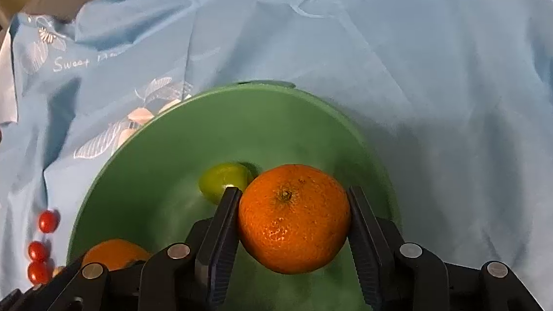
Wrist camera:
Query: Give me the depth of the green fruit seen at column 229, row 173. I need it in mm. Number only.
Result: 213
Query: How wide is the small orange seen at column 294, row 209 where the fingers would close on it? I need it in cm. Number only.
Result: 3.8
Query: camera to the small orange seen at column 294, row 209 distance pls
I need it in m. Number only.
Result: 0.094
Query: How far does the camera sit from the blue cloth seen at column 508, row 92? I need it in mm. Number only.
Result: 214
